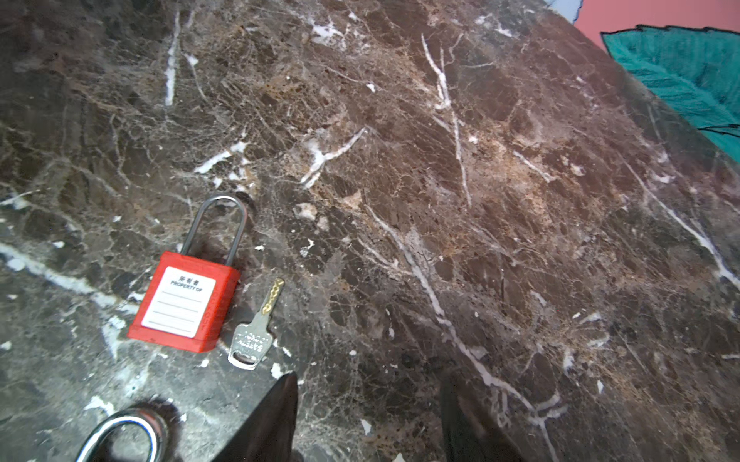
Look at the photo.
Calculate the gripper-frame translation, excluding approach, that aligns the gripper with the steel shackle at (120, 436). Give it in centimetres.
Lining the jaws up with the steel shackle at (120, 436) requires a translation of 13.1cm left and 6.4cm down.

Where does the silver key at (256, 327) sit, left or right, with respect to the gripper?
The side of the gripper that the silver key at (256, 327) is on is the left.

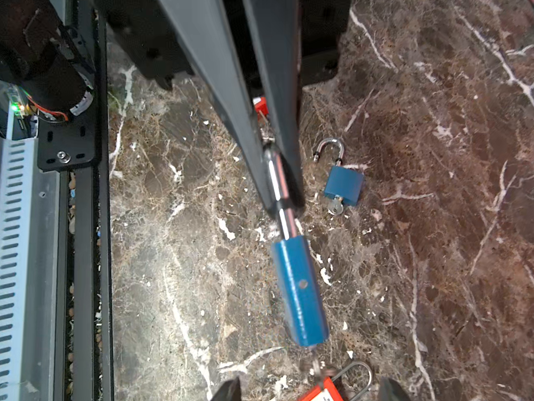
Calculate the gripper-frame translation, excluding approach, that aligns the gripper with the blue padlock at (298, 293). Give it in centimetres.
Lining the jaws up with the blue padlock at (298, 293) requires a translation of 0.2cm left and 2.8cm up.

